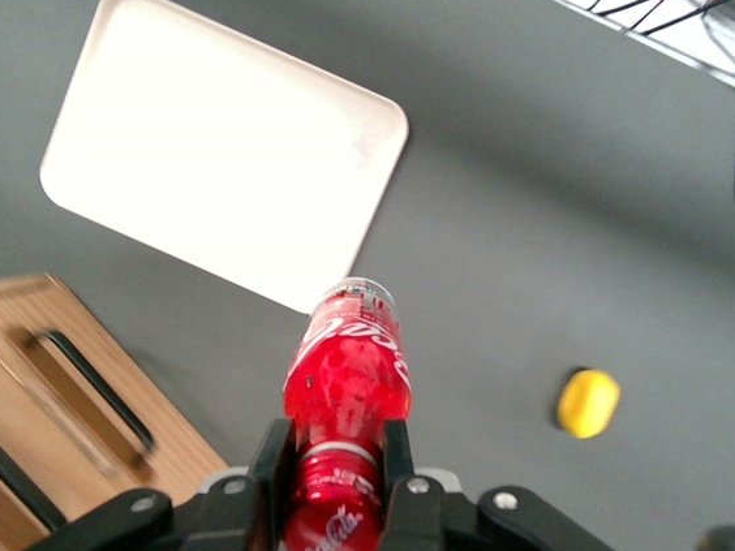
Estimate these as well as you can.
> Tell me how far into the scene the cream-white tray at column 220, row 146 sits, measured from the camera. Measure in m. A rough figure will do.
~0.58 m.
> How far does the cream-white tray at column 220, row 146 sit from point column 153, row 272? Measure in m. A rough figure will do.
~0.17 m.
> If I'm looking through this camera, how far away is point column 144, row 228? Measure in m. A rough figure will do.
~0.60 m.
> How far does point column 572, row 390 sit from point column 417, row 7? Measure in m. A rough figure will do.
~0.48 m.
